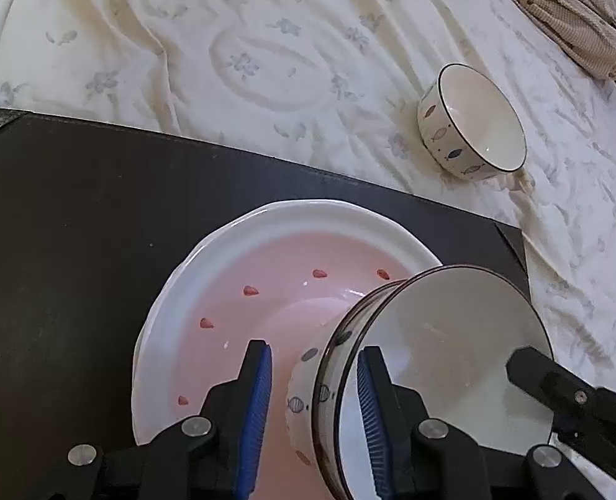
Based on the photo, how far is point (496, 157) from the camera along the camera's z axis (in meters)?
0.34

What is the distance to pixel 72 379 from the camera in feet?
0.52

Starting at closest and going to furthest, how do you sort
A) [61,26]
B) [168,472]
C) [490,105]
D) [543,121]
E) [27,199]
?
[168,472], [27,199], [61,26], [490,105], [543,121]

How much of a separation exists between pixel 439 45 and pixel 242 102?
0.28 metres

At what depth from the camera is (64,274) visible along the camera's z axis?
0.559 feet

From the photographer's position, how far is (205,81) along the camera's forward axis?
9.56 inches

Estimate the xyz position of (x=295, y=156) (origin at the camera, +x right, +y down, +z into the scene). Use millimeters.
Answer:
(-8, -65, 259)

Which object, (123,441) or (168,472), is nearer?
(168,472)

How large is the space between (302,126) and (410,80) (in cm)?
15.0

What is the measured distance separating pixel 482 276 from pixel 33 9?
340mm

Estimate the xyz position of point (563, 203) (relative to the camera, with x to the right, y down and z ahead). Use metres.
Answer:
(0.318, -0.060, 0.398)

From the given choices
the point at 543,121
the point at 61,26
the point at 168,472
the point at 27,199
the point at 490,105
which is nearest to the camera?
the point at 168,472

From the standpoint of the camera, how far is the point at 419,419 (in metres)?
0.08

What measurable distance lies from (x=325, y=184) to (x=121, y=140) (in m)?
0.14

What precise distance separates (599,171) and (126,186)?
68.9 cm

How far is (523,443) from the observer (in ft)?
0.45

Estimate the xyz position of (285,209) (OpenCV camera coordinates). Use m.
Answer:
(-0.011, -0.019, 0.185)

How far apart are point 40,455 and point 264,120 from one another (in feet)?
0.82

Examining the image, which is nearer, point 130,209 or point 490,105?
point 130,209

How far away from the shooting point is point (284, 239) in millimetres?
191

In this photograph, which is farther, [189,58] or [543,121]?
[543,121]

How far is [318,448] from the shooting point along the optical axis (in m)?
0.11

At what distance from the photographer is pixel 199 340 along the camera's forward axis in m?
0.17
